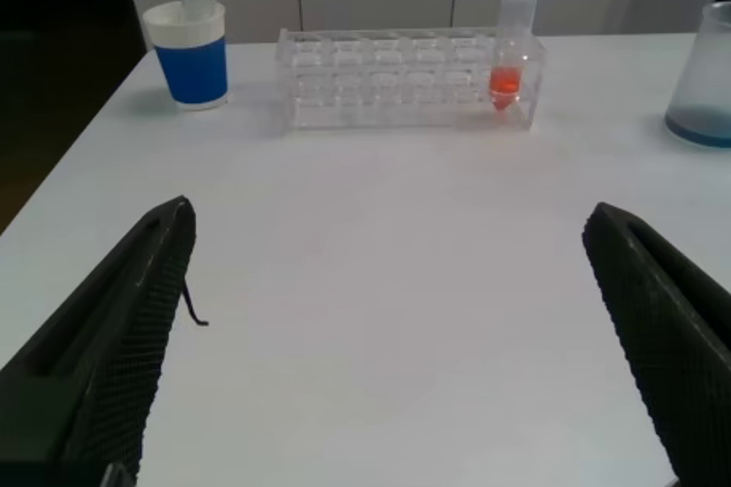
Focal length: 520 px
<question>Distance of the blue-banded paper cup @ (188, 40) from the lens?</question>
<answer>48.4 cm.</answer>
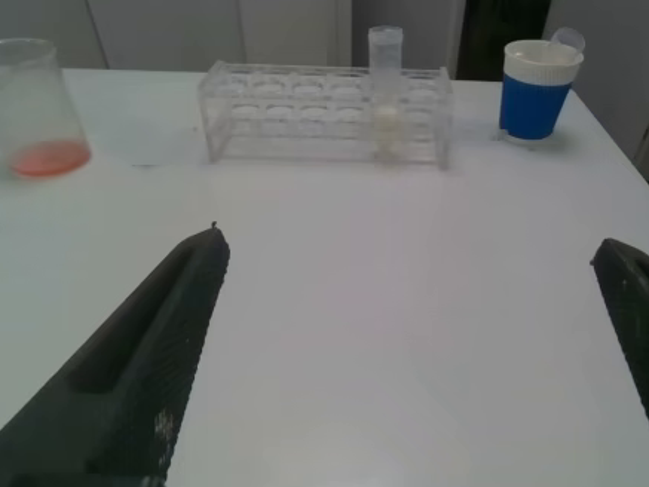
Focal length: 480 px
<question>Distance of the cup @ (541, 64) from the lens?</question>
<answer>46.2 cm.</answer>
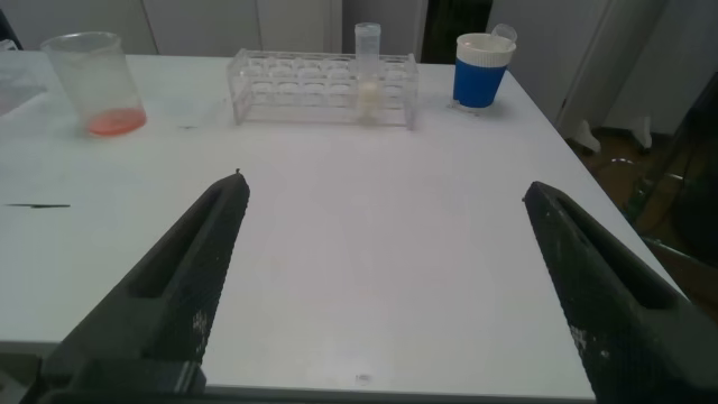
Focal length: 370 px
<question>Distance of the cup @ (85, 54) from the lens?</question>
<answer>39.3 cm.</answer>
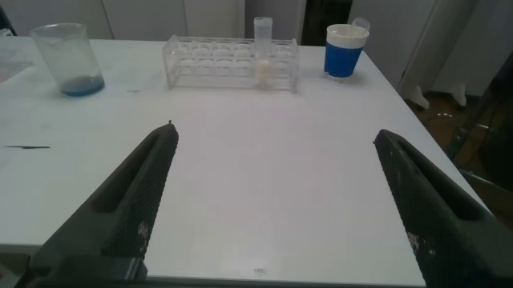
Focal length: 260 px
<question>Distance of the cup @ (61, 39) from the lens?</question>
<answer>39.4 cm.</answer>
